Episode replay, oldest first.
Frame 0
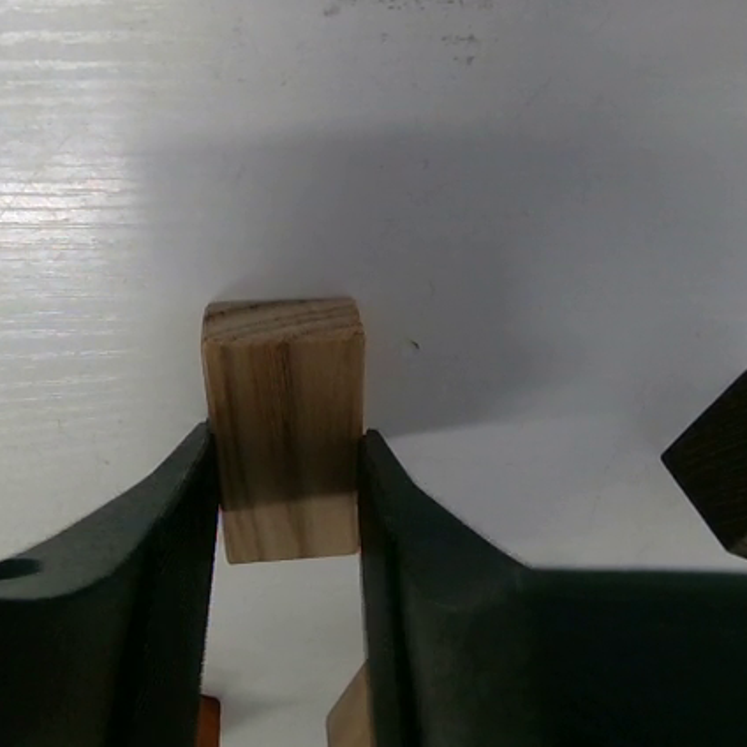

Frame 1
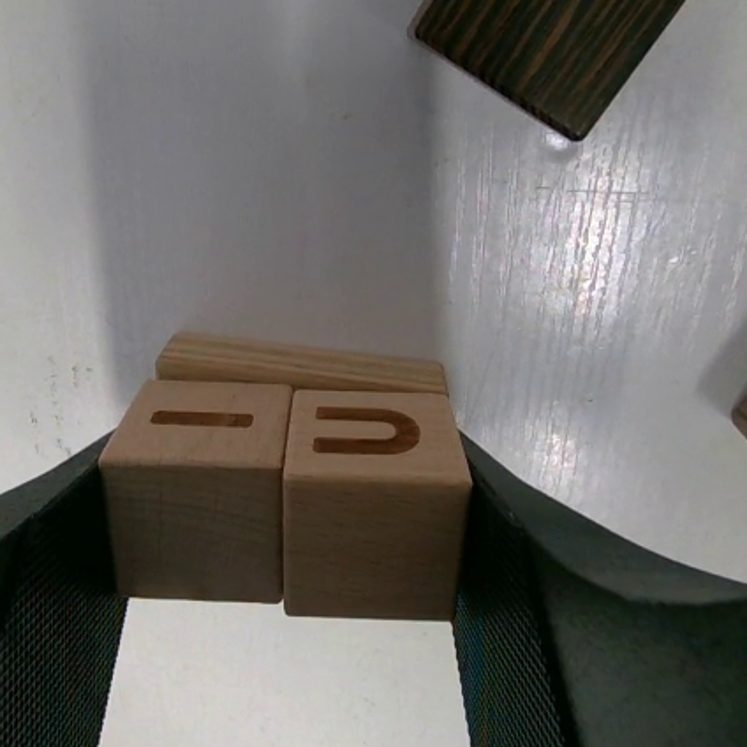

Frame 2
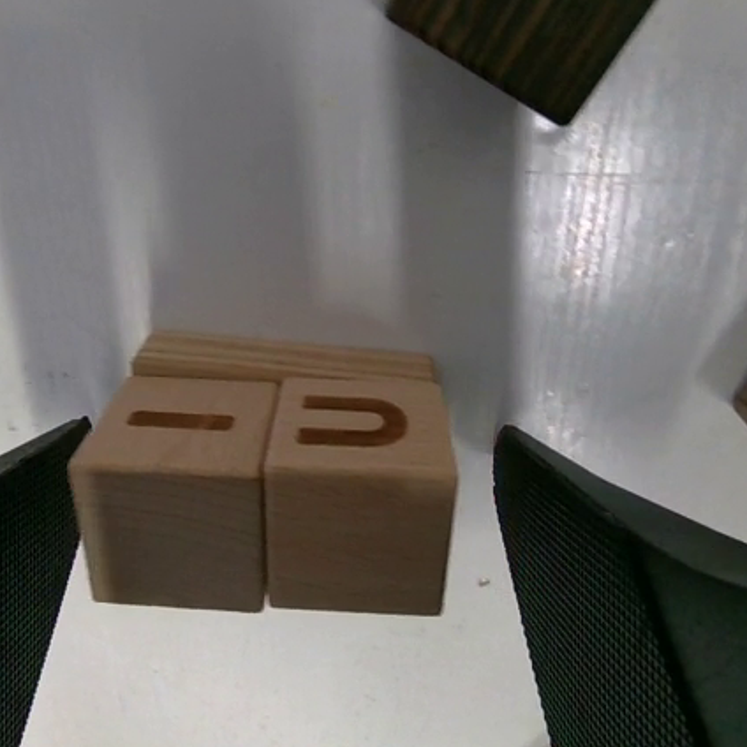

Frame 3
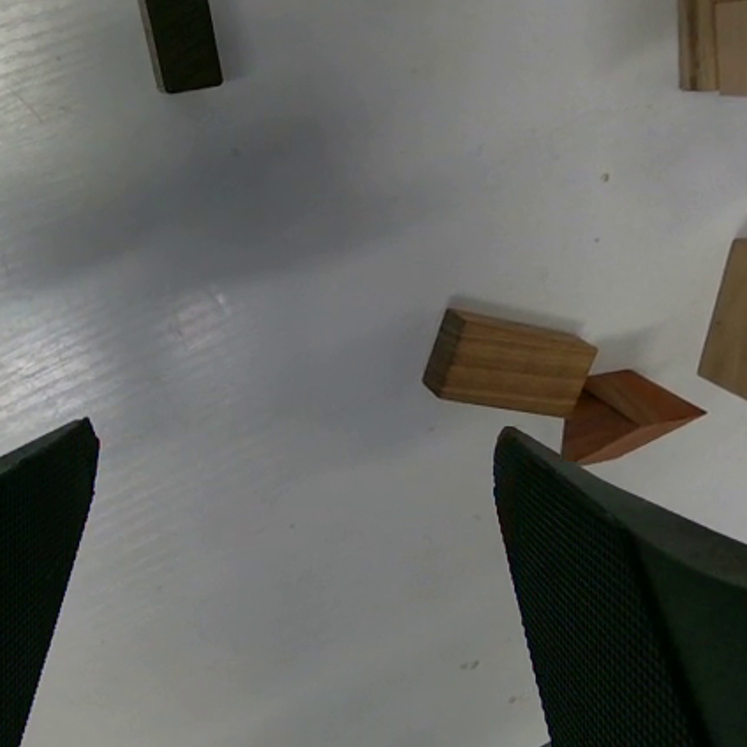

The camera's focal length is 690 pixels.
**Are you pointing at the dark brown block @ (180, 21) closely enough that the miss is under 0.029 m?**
nope

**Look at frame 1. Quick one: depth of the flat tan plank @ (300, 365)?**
About 0.143 m from the camera.

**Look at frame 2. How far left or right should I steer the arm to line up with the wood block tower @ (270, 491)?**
It comes to 0.001 m left.

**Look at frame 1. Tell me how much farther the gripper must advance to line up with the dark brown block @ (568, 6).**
About 0.015 m along the axis.

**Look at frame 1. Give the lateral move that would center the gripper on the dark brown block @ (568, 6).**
I'd say 0.040 m right.

